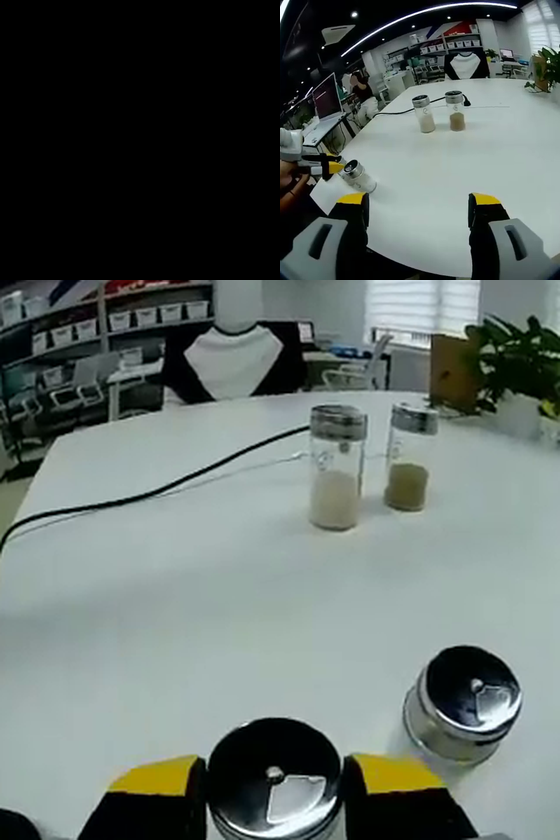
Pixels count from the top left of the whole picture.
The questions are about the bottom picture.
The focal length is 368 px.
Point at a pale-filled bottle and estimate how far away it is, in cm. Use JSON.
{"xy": [336, 469], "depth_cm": 32.9}
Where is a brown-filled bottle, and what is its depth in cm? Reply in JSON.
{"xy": [411, 459], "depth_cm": 36.8}
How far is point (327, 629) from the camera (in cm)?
26.6
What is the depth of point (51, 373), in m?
3.28
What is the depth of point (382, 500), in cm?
42.7
